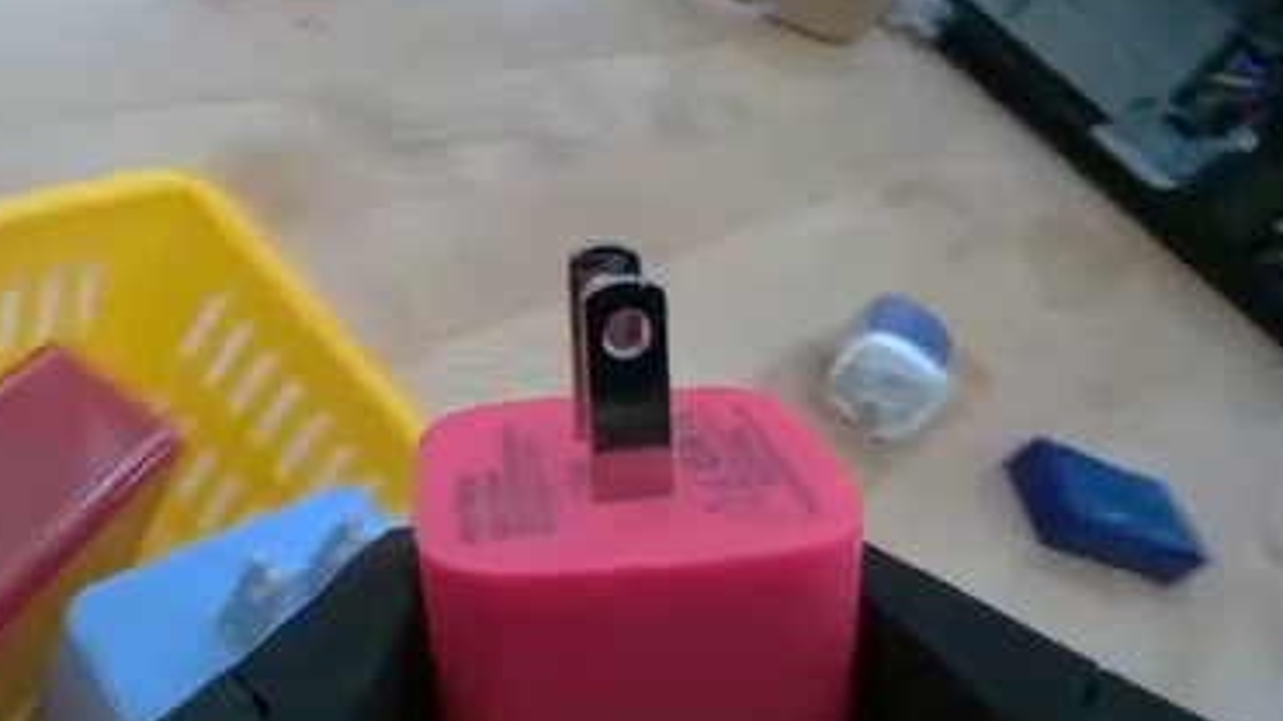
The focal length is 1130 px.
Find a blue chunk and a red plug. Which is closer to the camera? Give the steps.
Blue chunk: at (1107, 518), depth ≈ 34.4 cm
Red plug: at (636, 521), depth ≈ 8.3 cm
Compare the depths: 8.3 < 34.4
Closer to the camera: red plug
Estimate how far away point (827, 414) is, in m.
0.34
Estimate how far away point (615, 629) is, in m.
0.08
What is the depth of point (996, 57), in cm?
64.5
